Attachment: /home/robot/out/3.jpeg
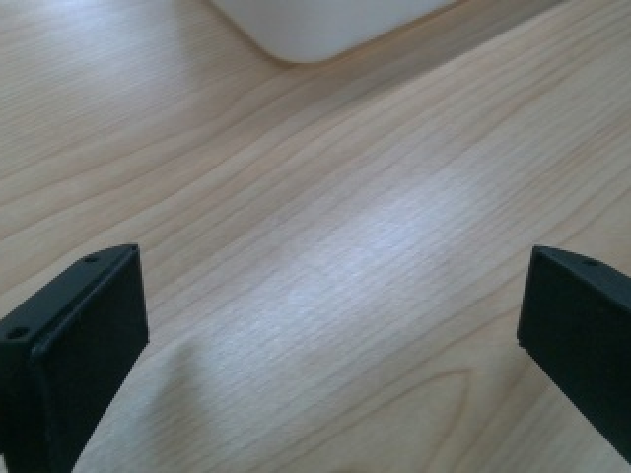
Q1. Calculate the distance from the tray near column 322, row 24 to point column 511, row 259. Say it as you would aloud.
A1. Four inches.

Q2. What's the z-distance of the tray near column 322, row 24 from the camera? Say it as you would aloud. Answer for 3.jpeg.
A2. Six inches.

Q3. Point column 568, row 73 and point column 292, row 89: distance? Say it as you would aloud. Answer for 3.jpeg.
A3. Five inches.

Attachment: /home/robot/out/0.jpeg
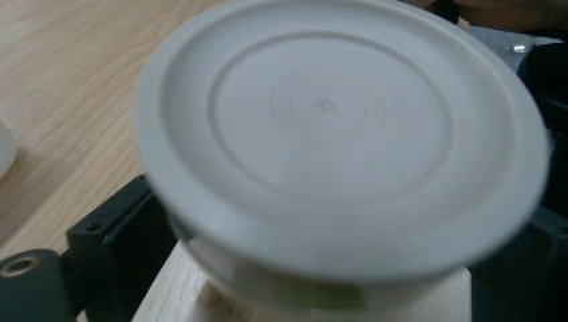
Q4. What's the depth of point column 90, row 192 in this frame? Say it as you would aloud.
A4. Six inches.

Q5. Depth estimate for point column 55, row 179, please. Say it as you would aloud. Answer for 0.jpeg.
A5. Six inches.

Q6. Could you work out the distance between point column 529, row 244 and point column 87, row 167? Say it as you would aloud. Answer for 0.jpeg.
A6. Seven inches.

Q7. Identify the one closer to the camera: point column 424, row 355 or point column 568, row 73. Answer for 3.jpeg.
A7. Point column 424, row 355.

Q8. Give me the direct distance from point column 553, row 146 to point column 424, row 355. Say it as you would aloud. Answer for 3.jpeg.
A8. Four inches.

